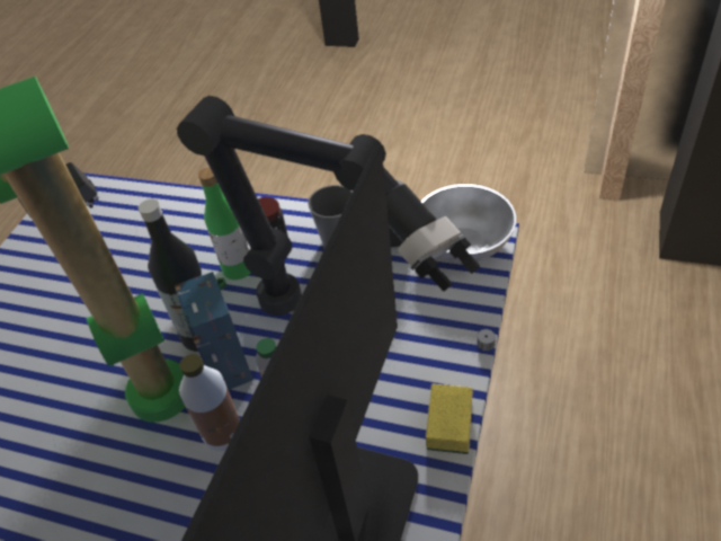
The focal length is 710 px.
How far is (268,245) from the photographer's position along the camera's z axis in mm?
1137

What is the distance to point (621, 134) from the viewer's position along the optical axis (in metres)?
2.201

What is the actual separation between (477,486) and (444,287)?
0.937 metres

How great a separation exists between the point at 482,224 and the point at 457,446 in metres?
0.467

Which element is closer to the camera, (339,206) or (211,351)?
(211,351)

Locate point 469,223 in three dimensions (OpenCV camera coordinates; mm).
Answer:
(203, -88, 1337)

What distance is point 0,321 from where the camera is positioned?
4.225 feet

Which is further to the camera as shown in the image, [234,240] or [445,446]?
[234,240]

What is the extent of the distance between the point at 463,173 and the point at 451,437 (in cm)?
167.4

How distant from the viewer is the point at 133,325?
0.974 meters

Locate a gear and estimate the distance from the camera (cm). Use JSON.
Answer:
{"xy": [486, 339], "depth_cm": 113.7}

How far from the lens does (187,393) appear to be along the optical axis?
96.9cm

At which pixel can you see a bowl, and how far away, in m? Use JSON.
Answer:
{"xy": [474, 218], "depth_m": 1.336}

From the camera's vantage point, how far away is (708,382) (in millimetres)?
1897

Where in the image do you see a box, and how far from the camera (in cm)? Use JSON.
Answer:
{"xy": [213, 329], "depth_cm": 103.0}

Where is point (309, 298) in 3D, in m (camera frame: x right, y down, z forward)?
(-0.050, 0.027, 0.683)

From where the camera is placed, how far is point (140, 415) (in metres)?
1.100

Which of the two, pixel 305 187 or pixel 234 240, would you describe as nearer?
pixel 234 240

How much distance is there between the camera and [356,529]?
931 millimetres

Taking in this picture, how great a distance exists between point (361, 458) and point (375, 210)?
387mm

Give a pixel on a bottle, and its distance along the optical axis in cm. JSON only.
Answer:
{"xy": [207, 402], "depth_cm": 97.2}
